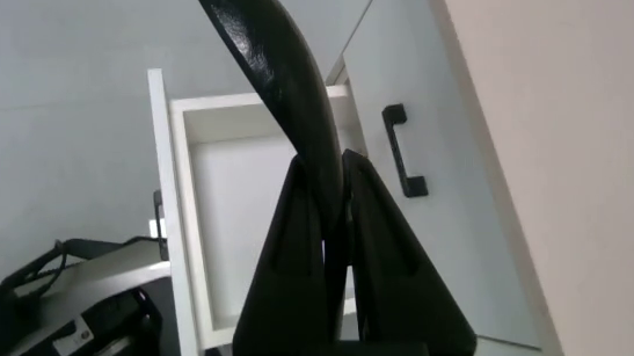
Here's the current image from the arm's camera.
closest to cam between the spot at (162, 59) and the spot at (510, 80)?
the spot at (510, 80)
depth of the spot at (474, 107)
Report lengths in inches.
10.9 inches
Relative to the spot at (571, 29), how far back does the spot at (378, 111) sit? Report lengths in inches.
5.4 inches
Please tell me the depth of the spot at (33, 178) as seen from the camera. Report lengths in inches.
34.6 inches
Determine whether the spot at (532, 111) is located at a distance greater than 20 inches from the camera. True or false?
false
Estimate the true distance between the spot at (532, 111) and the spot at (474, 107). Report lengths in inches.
1.8 inches
